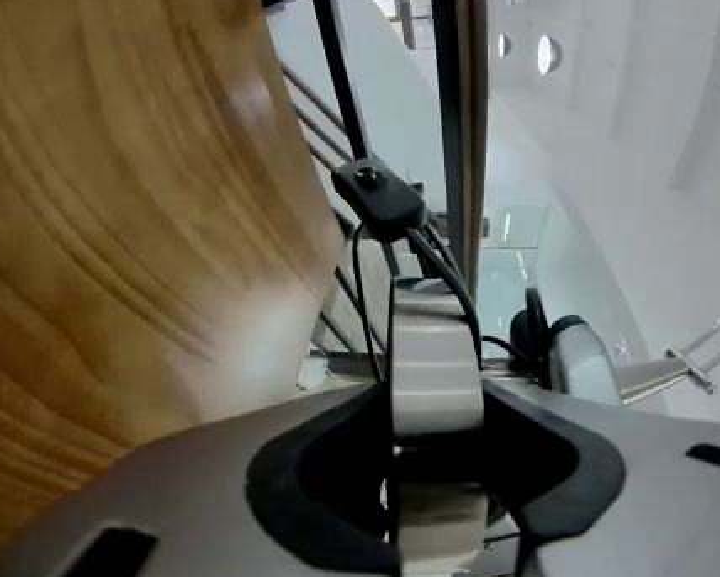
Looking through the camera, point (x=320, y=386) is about 163.7 cm away.
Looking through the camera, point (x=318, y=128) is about 181.3 cm away.
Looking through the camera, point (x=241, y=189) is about 26.6 cm away.
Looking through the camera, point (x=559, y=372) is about 8.1 cm away.
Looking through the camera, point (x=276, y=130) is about 30.4 cm away.
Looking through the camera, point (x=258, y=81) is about 25.4 cm away.
